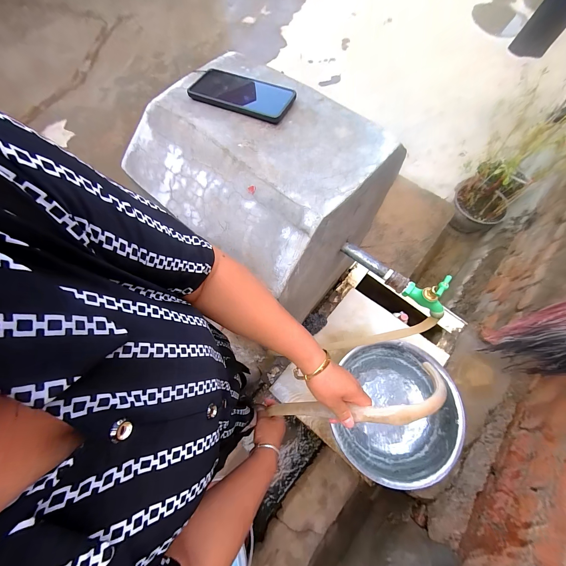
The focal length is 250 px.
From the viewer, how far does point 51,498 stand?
12.9 centimetres

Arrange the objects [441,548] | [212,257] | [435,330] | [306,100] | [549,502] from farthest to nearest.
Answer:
[435,330] → [441,548] → [549,502] → [306,100] → [212,257]

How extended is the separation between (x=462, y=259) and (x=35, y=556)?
6.404 ft

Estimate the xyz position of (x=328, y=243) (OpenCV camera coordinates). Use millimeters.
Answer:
(73, -65, 411)

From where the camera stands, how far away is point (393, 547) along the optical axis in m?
0.68

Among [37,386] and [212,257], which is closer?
[37,386]

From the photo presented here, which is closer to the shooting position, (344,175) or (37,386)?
(37,386)

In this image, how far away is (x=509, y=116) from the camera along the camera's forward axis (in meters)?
1.38

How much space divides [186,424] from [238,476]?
251mm

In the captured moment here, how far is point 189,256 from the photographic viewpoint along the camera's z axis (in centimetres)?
26.6

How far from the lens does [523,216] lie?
4.970 feet

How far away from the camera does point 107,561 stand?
0.470 feet

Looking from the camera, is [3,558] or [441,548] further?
[441,548]

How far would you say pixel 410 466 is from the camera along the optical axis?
0.64m

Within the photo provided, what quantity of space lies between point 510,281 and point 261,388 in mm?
1258

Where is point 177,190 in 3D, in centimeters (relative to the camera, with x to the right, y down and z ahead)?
(-17.8, -15.5, 42.6)

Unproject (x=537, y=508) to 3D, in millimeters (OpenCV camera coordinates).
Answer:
(526, 466, 522)

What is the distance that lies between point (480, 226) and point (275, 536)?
1.99m

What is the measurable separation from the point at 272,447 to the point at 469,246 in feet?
5.93

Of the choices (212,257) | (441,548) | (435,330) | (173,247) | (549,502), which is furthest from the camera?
(435,330)

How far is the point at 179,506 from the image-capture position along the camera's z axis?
191 millimetres

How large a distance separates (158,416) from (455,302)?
153.3 centimetres

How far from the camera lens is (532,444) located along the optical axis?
624mm
